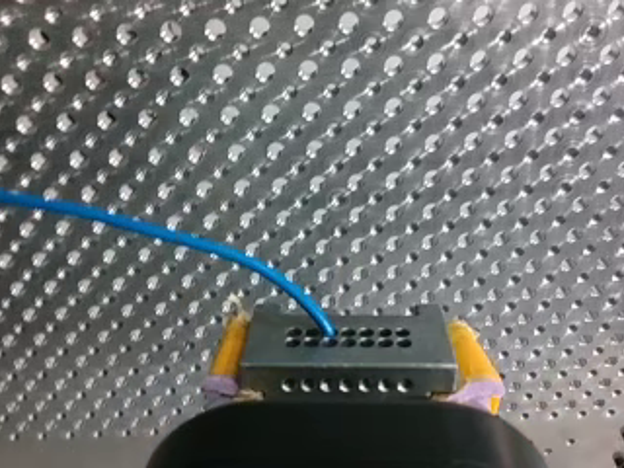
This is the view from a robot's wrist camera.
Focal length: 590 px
How far back from the lens is the grey connector at (x=346, y=344)?

The range from the camera to the grey connector at (x=346, y=344) is 11.8 centimetres.

Please estimate how far the grey connector at (x=346, y=344) lies from the table at (x=529, y=147).

Measured point to point, the grey connector at (x=346, y=344) and the table at (x=529, y=147) are 21.6 centimetres apart.

So how far away from us is the table at (x=529, y=147) in this picture?

Measured from the camera, the table at (x=529, y=147) is 29.5 centimetres away.

